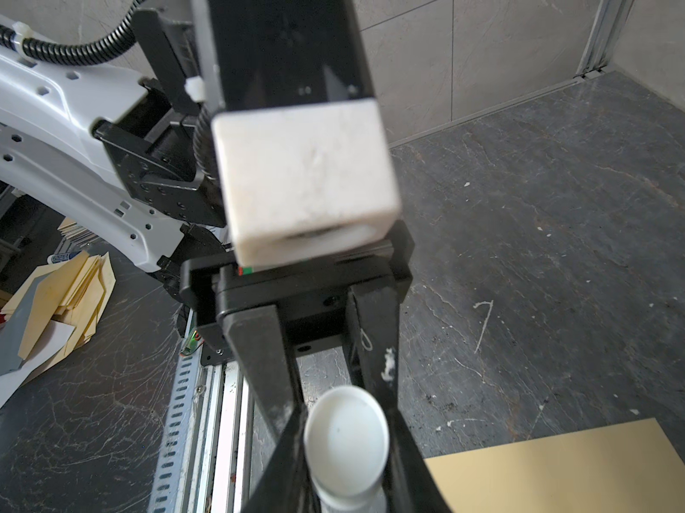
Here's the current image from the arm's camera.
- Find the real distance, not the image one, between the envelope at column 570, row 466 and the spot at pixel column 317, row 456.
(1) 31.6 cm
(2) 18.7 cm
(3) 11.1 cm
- 1
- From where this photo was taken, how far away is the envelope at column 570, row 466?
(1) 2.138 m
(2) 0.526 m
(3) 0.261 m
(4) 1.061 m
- 3
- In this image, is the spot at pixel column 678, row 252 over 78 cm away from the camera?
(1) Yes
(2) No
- 2
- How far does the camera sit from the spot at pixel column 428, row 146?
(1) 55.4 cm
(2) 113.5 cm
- 1
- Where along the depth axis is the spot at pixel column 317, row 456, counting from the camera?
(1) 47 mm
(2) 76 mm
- 2
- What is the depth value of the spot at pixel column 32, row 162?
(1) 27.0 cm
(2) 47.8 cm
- 1
